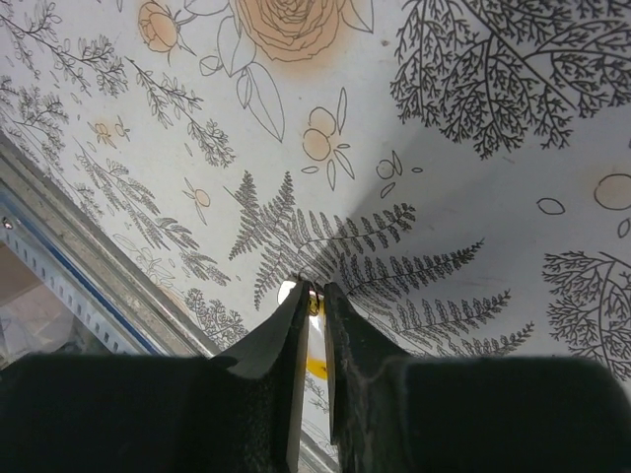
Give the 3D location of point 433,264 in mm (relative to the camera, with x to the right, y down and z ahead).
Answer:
(37, 8, 124)

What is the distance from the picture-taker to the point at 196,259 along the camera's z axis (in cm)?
19.3

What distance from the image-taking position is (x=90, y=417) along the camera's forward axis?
1.23 inches

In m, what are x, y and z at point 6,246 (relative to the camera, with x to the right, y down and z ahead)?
(-0.283, 0.005, 0.346)

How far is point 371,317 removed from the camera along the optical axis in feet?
0.49

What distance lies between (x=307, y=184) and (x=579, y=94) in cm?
8.1

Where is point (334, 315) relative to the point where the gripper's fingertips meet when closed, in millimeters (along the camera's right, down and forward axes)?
(5, 2, -41)

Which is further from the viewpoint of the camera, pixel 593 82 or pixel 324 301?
pixel 324 301

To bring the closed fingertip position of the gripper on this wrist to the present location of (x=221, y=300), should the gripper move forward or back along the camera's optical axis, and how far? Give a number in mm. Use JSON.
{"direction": "forward", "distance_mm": 50}

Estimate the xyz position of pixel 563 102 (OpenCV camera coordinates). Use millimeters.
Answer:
(55, -31, 86)

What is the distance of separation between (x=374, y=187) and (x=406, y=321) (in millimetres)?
52

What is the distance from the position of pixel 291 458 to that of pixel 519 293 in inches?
3.17

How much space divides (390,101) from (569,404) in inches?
3.56

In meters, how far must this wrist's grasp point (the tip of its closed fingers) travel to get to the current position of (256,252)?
0.03

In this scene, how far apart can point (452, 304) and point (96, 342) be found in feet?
1.06

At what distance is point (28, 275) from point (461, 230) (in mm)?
401

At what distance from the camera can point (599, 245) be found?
9.6 cm

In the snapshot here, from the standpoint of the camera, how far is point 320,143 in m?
0.12

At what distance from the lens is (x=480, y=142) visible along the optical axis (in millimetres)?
99

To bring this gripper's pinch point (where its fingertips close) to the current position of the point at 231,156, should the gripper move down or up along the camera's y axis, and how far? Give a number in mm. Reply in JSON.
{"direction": "up", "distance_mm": 51}

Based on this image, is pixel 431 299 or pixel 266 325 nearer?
pixel 266 325

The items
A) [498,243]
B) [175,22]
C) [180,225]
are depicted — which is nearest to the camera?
[498,243]

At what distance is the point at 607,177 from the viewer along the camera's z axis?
8.8 cm

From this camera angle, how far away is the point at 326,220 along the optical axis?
0.14 metres

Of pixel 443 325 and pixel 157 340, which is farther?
pixel 157 340

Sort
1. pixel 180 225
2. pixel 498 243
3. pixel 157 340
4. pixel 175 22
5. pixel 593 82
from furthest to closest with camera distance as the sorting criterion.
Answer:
pixel 157 340, pixel 180 225, pixel 175 22, pixel 498 243, pixel 593 82

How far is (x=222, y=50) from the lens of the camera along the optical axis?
0.13m
